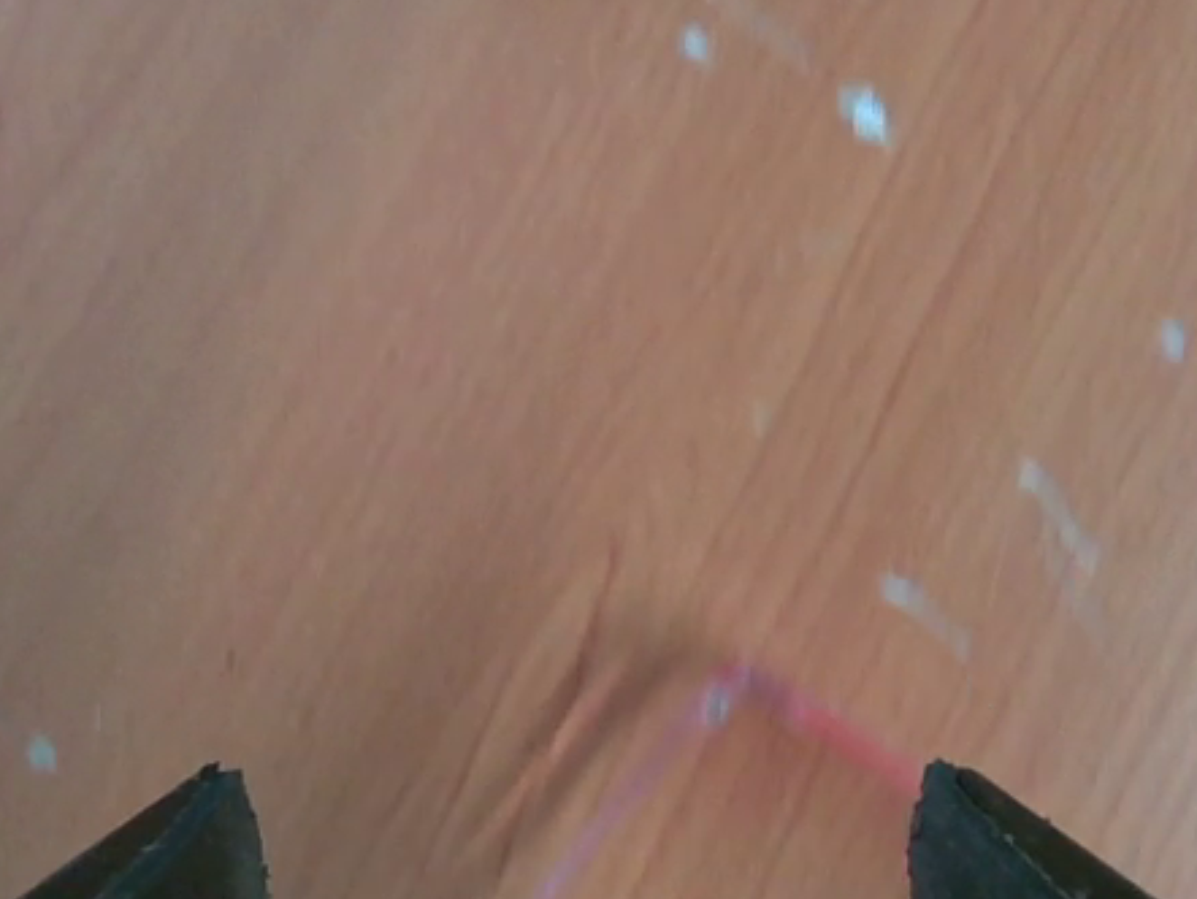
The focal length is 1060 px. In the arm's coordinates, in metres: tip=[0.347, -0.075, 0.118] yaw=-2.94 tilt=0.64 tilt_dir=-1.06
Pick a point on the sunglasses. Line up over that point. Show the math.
Sunglasses: pixel (735, 697)
Where the gripper would land: (715, 736)
Offset right in the picture ≈ 0.005 m
Offset up in the picture ≈ 0.007 m
Picture right, in the arm's axes = (cos(yaw), sin(yaw)) = (cos(-2.94), sin(-2.94)) = (-0.980, -0.200)
Picture up, in the arm's axes = (-sin(yaw), cos(yaw)) = (0.200, -0.980)
Move = offset right * picture right + offset up * picture up = 0.005 * (-0.980, -0.200) + 0.007 * (0.200, -0.980) = (-0.003, -0.008) m
New position = tip + move = (0.347, -0.075) + (-0.003, -0.008) = (0.344, -0.083) m
Length of the move = sqrt((-0.003)^2 + (-0.008)^2) = 0.009 m
Already lined up (within 0.02 m)? 0.009 < 0.02, so yes
